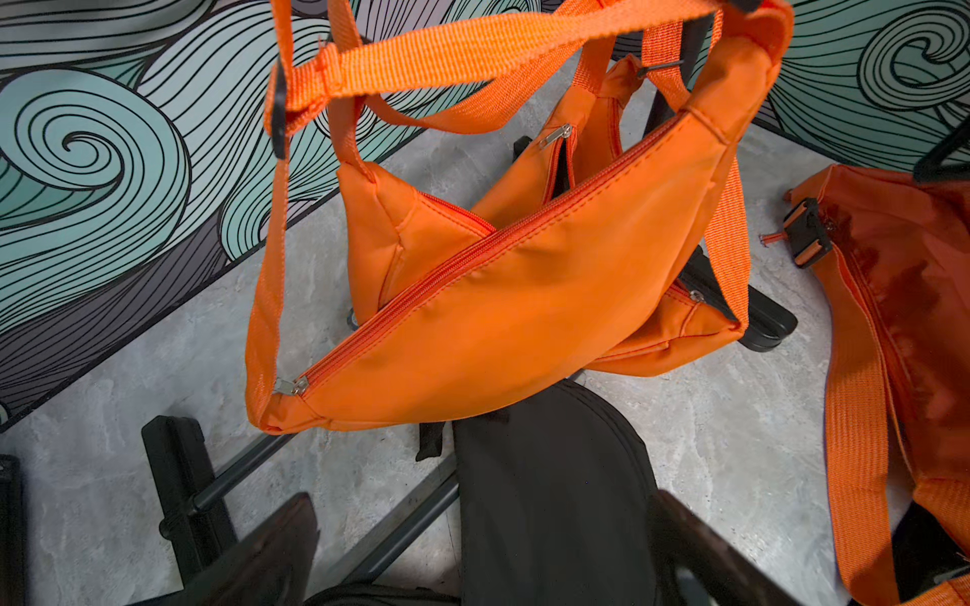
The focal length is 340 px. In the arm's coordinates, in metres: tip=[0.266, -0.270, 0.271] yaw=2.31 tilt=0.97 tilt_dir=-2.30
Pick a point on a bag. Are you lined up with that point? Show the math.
Bag: pixel (527, 289)
Going straight down, the gripper lands at: (515, 504)
Offset right in the image ≈ 0.019 m
Offset up in the image ≈ 0.103 m
Image right, in the arm's axes = (cos(yaw), sin(yaw)) = (cos(2.31), sin(2.31)) = (-0.674, 0.739)
Image up, in the arm's axes = (-sin(yaw), cos(yaw)) = (-0.739, -0.674)
Move = offset right × image right + offset up × image up = 0.019 × (-0.674, 0.739) + 0.103 × (-0.739, -0.674) = (-0.089, -0.055) m
Goal = tip + move = (0.266, -0.270) + (-0.089, -0.055) = (0.177, -0.325) m
Length of the move = √((-0.089)² + (-0.055)²) = 0.105 m
Lined up (within 0.02 m)? 0.105 ≥ 0.02, so no
